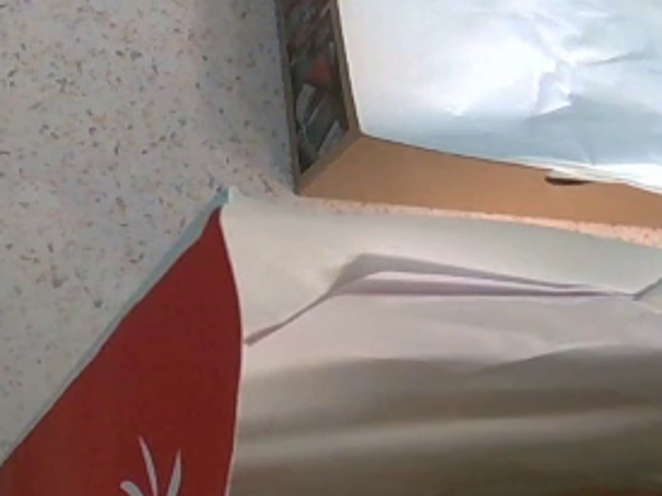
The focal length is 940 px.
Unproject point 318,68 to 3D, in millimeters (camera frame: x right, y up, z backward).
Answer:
(-6, 75, -398)

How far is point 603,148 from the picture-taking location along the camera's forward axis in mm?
424

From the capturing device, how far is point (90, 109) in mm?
380

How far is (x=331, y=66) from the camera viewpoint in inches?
15.32

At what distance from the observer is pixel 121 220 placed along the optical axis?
0.369 m

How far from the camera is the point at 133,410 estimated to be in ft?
0.367

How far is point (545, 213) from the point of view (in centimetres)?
45.5

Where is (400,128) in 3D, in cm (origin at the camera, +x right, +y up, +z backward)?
(2.8, 4.9, -40.0)

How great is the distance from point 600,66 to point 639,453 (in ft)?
0.896

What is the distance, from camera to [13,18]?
14.92 inches

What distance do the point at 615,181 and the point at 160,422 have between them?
13.51 inches

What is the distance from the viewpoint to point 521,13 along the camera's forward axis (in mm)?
452

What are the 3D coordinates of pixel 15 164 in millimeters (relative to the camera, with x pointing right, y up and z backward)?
(-124, 33, -356)

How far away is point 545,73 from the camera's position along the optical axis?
1.459ft
